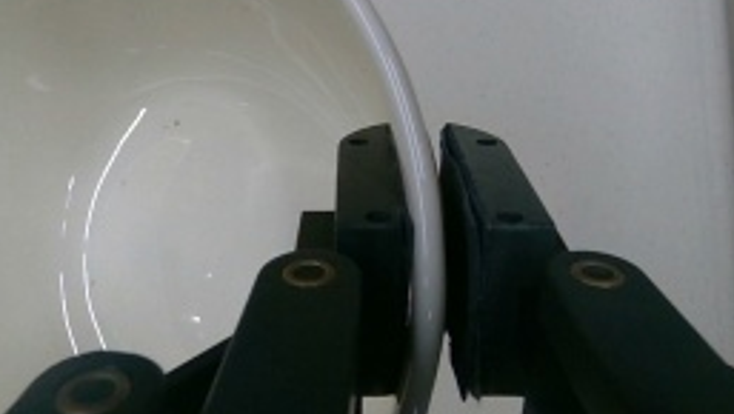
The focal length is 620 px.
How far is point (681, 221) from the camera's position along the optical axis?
0.194 meters

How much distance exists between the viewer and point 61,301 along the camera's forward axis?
180 millimetres

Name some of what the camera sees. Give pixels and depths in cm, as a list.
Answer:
- cream bowl [55,221]: 17.4 cm
- tray [626,81]: 19.9 cm

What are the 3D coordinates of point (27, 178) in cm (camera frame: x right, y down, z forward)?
(-9.3, -0.8, 16.8)

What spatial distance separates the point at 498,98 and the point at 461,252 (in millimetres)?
126

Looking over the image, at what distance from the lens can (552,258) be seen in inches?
3.10

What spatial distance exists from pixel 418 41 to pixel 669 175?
3.62 inches

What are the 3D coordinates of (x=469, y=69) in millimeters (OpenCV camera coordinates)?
(34, -45, 205)

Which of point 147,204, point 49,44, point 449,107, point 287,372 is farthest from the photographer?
point 449,107

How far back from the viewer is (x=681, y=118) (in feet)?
0.644

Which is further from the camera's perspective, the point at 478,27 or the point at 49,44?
the point at 478,27

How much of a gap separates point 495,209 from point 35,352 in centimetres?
15.2

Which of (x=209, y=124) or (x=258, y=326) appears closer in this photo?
(x=258, y=326)

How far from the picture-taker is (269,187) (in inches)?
6.76

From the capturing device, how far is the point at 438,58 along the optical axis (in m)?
0.206

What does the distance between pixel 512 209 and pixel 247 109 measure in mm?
100

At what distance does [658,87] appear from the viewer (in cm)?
19.8

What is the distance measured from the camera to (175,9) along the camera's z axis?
0.482 feet
